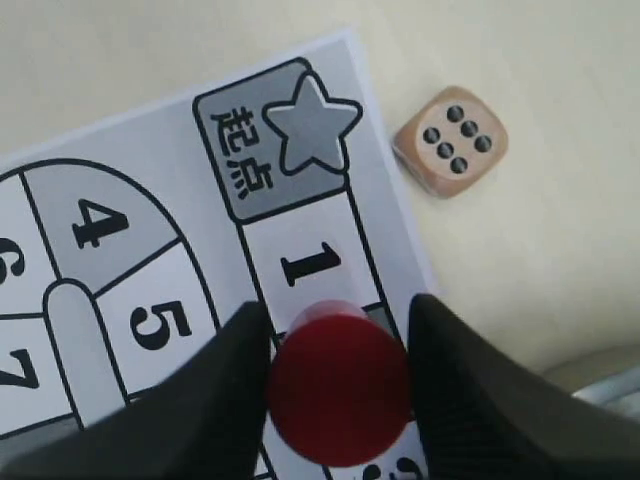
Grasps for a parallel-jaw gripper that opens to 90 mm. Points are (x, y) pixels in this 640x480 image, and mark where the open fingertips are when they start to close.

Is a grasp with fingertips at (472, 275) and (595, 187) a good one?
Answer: No

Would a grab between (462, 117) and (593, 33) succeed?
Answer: No

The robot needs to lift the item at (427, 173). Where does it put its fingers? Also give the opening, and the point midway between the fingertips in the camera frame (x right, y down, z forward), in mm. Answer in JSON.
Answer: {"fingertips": [[386, 194], [501, 99]], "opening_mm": 53, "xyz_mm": [45, -27, 180]}

